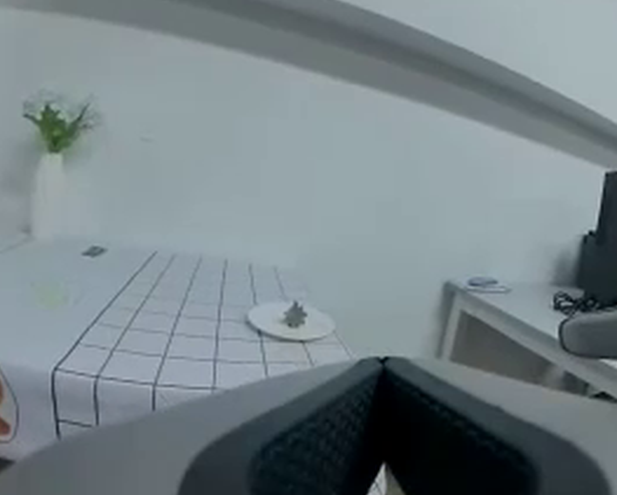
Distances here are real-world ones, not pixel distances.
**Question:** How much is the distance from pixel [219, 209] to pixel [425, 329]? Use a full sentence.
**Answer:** The direct distance between pixel [219, 209] and pixel [425, 329] works out to 773 mm.

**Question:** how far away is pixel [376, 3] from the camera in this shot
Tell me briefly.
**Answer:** Pixel [376, 3] is at a depth of 756 mm.

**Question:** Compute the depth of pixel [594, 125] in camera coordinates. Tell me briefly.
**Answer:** Along the camera's viewing axis, pixel [594, 125] is 1142 mm out.

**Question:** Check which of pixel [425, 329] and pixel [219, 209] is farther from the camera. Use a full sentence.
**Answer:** Out of pixel [425, 329] and pixel [219, 209], the one further from the camera is pixel [425, 329].

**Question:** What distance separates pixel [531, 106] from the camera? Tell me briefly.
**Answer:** The range from the camera to pixel [531, 106] is 1084 mm.

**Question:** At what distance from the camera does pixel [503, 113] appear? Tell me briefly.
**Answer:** Along the camera's viewing axis, pixel [503, 113] is 1064 mm out.

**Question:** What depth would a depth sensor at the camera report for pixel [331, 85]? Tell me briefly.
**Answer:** The camera is separated from pixel [331, 85] by 927 mm.

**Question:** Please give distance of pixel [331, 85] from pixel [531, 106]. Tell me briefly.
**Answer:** The distance of pixel [331, 85] from pixel [531, 106] is about 793 mm.

